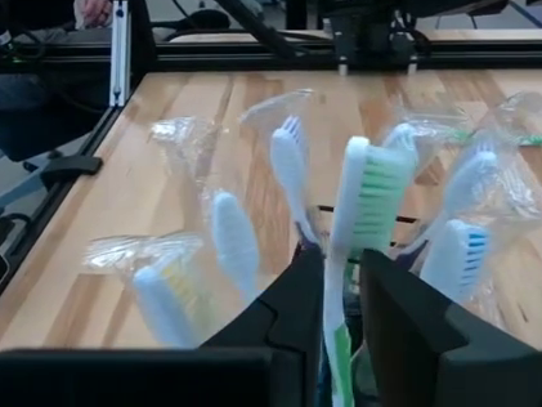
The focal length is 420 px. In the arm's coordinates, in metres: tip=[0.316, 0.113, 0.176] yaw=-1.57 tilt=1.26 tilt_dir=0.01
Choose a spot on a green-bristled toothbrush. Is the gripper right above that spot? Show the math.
Green-bristled toothbrush: pixel (364, 198)
Spot straight below the gripper: below the image
Offset right in the image ~ 0.007 m
Offset up in the image ~ 0.015 m
Image right, in the arm's axes = (cos(yaw), sin(yaw)) = (cos(-1.57), sin(-1.57)) = (0.001, -1.000)
Image up, in the arm's axes = (-sin(yaw), cos(yaw)) = (1.000, 0.001)
Move = offset right * image right + offset up * image up = 0.007 * (0.001, -1.000) + 0.015 * (1.000, 0.001) = (0.015, -0.007) m
New position = tip + move = (0.316, 0.113) + (0.015, -0.007) = (0.331, 0.106) m
Length of the move = sqrt(0.015**2 + (-0.007)**2) = 0.017 m
Lined up (within 0.02 m)? 0.017 < 0.02, so yes
